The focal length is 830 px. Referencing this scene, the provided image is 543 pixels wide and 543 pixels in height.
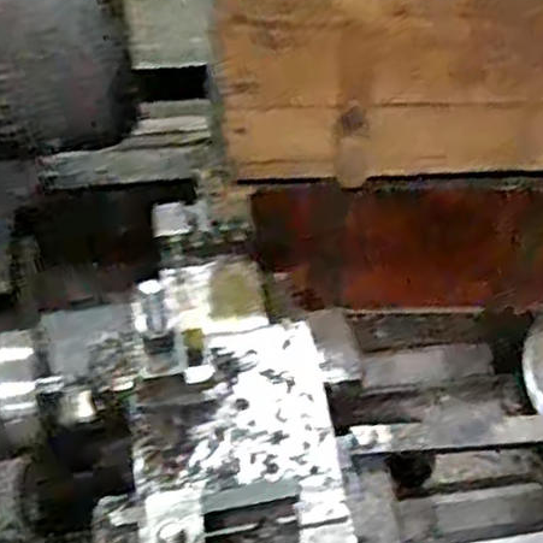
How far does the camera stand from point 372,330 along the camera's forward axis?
781 mm

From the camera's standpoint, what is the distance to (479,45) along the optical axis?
57.9cm

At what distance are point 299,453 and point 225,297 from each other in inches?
6.17

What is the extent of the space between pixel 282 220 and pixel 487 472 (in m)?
0.288

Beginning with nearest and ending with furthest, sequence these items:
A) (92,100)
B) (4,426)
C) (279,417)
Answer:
(4,426) → (279,417) → (92,100)

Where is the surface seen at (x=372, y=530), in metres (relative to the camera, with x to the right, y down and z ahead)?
(0.063, 0.161, 0.493)

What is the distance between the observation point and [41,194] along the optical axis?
0.725 metres

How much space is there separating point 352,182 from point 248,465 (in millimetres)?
272

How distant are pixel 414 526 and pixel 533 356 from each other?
15.0 centimetres

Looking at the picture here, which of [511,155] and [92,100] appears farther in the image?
[92,100]

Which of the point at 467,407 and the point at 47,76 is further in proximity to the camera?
the point at 47,76

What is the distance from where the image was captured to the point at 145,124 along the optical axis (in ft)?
2.465

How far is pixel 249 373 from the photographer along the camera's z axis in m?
0.498

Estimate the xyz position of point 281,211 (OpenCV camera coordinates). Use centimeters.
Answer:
(1.0, -4.9, 72.9)

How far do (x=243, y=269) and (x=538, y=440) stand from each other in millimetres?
237

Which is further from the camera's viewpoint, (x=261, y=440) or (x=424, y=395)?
(x=424, y=395)

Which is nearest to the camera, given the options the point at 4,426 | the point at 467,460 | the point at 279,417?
the point at 4,426

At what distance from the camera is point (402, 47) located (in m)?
0.583

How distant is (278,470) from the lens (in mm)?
453

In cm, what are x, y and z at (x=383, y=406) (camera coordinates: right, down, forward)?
(8.2, 9.9, 59.1)

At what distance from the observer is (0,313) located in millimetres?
721

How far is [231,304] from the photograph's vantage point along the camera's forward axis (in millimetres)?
584

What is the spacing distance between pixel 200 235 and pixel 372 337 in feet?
0.796
